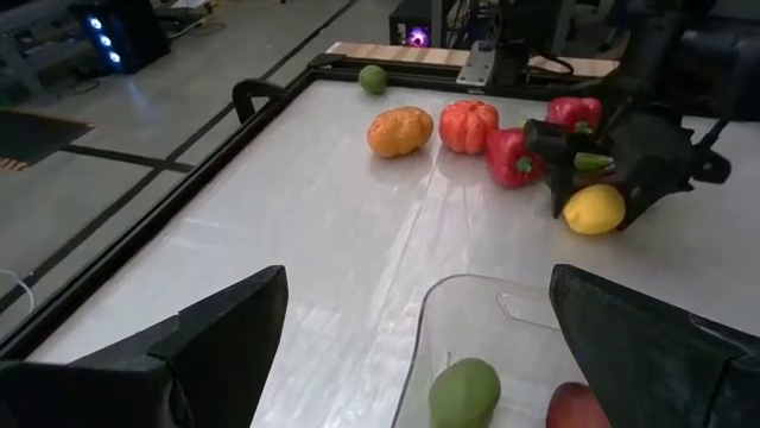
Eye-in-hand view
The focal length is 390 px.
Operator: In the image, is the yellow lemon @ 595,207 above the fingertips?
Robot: yes
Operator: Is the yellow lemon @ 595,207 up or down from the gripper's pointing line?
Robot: down
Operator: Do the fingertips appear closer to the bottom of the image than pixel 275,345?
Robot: no
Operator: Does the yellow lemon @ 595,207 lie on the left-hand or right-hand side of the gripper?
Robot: right
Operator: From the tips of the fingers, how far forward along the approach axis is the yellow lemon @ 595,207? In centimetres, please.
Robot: 27.4
